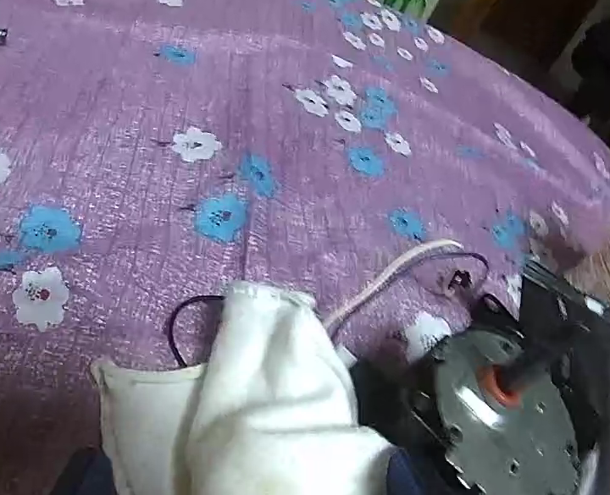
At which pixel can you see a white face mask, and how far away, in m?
(266, 484), 0.105 m

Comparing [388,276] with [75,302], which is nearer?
[75,302]

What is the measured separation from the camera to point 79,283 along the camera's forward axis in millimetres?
155

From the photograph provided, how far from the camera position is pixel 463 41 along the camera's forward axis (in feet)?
3.739

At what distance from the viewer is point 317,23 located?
407 millimetres

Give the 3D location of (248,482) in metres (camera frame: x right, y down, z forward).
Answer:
(-0.012, 0.051, 0.106)

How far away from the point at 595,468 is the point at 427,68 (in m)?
0.382

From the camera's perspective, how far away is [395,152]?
314 millimetres

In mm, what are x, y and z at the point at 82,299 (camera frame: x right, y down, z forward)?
(-69, 15, 152)

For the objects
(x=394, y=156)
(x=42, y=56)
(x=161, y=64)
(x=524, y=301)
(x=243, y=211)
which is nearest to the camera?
(x=524, y=301)

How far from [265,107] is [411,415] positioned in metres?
0.208

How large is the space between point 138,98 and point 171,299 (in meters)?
0.124

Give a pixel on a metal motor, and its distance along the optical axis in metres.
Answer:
(496,435), 0.120 metres

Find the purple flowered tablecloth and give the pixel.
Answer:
(122, 172)

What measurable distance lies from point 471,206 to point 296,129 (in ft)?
0.386

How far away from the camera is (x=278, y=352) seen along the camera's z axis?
135mm

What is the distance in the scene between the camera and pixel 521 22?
3928 millimetres

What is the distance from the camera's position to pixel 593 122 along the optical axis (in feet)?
9.524

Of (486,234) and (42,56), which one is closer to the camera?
(42,56)

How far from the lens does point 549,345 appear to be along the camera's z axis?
0.113 m
